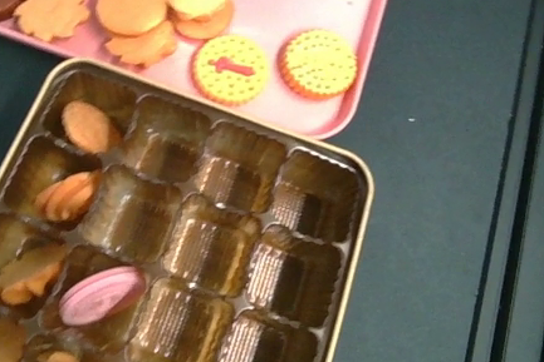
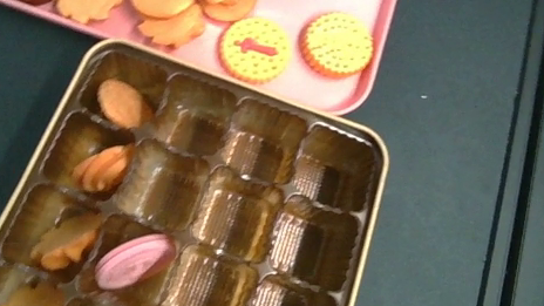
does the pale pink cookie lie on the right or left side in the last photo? Left
